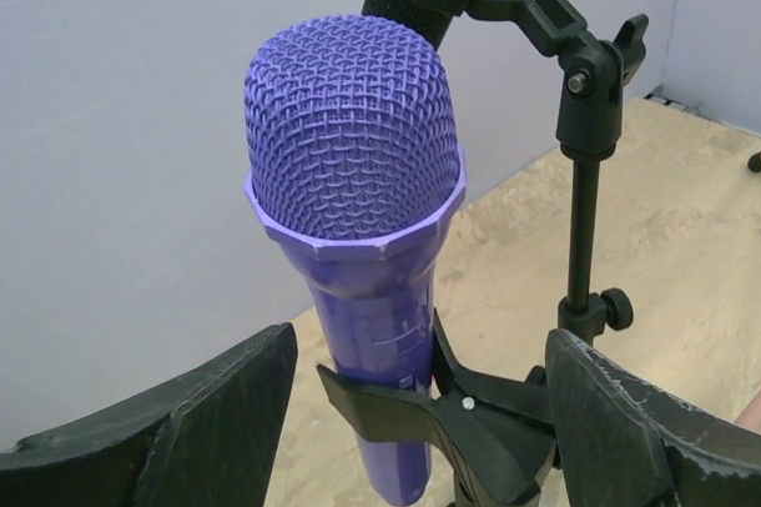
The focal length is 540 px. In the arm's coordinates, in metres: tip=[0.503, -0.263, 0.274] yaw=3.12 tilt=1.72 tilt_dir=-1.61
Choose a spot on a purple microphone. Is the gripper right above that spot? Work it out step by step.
Purple microphone: at (353, 186)
Where the gripper would land: (419, 339)
Gap right in the image ≈ -0.005 m
Gap up in the image ≈ -0.004 m
Image right, in the arm's axes = (cos(yaw), sin(yaw)) = (cos(3.12), sin(3.12)) = (-1.000, 0.022)
Image up, in the arm's axes = (-sin(yaw), cos(yaw)) = (-0.022, -1.000)
Move = gap right · image right + gap up · image up = -0.005 · (-1.000, 0.022) + (-0.004) · (-0.022, -1.000) = (0.005, 0.004) m
Goal = tip + move = (0.503, -0.263) + (0.005, 0.004) = (0.508, -0.259) m
Length of the move = √(0.005² + 0.004²) = 0.006 m
Lined up (within 0.02 m)? 0.006 < 0.02, so yes
